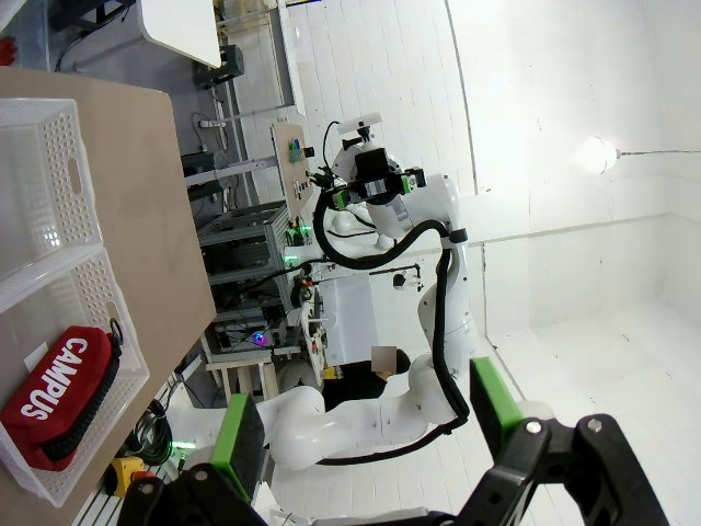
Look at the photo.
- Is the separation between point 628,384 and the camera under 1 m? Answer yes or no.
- No
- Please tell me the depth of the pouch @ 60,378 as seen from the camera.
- Around 0.38 m
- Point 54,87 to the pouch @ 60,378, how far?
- Around 0.43 m
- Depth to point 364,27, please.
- Around 3.59 m
